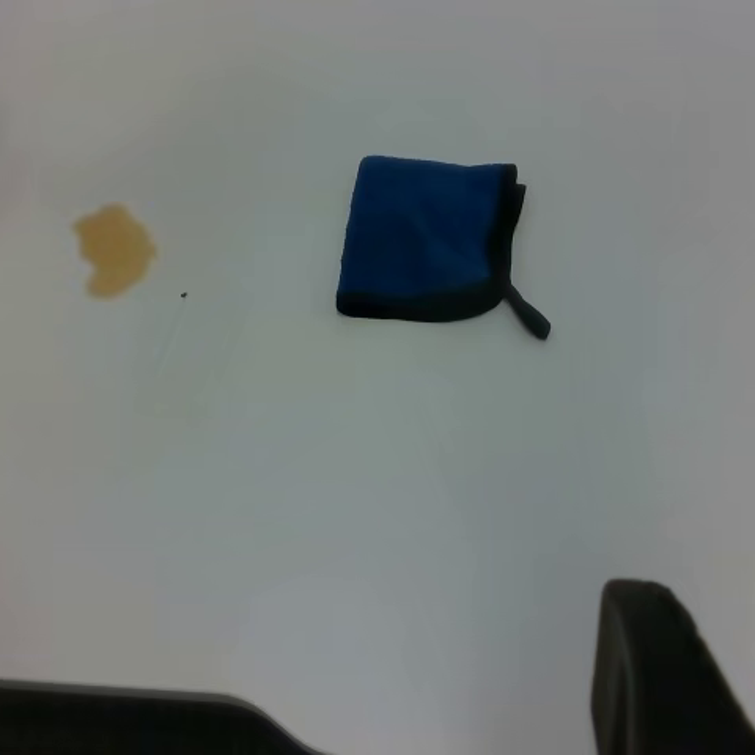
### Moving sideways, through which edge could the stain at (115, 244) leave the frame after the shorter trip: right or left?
left

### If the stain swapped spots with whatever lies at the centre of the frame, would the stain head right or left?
right

